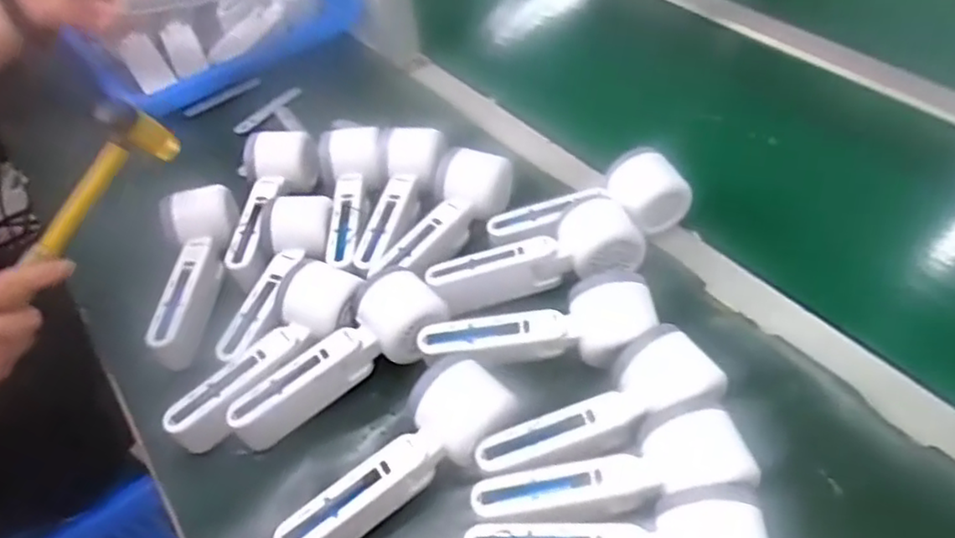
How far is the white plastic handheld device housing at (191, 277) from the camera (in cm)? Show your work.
Edges: (201, 187), (179, 371)
Actual size ≈ 15.0 cm
Size in the image = sqrt((201 - 179)^2 + (371 - 187)^2) = 185 px
Focal length ≈ 660 px
Distance from the camera = focal length * actual size / size in the image = 660 * 15.0 / 185 = 53.5 cm
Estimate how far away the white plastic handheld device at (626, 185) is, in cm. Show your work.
Edges: (493, 244), (668, 160)
Actual size ≈ 16.1 cm
Size in the image = sqrt((668 - 493)^2 + (244 - 160)^2) = 194 px
Distance from the camera = focal length * actual size / size in the image = 660 * 16.1 / 194 = 54.8 cm
